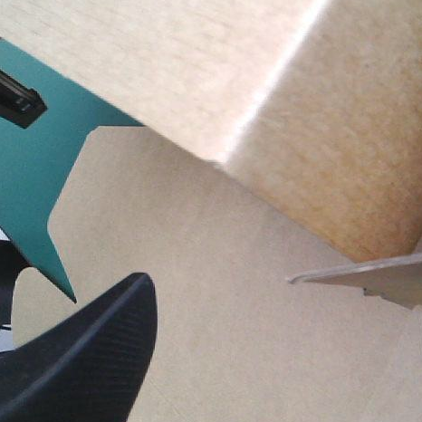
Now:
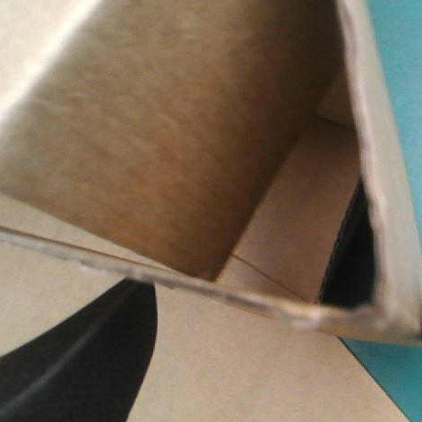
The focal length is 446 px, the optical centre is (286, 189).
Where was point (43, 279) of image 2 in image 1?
[191, 252]
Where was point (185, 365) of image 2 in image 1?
[322, 323]
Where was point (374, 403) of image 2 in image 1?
out of view
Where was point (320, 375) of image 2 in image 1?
out of view
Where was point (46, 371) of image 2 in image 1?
on the gripper
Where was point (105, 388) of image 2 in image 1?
on the gripper
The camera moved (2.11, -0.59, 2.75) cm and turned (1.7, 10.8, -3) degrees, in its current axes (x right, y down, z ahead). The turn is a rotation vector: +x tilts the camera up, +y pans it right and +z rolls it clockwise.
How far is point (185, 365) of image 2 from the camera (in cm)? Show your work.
Match in image 1: (322, 323)
Lens distortion: small
Without the rotation = (322, 323) rotated by (-1.7, -10.8, 3) degrees = (230, 338)
Shift in x = 230 - 185 = 45 px
Pixels from centre = 230 - 286 = -56 px
Depth = (focal length * move right - pixels from centre * move ahead) / shift = (446 * 2.11 - (-56) * 2.75) / 45 = (941.06 - (-154)) / 45 = 1095.06 / 45 = 24.3 cm
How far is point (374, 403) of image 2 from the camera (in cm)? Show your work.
Match in image 1: out of view, so can't triangulate
Depth by eye ≈ 21.4 cm
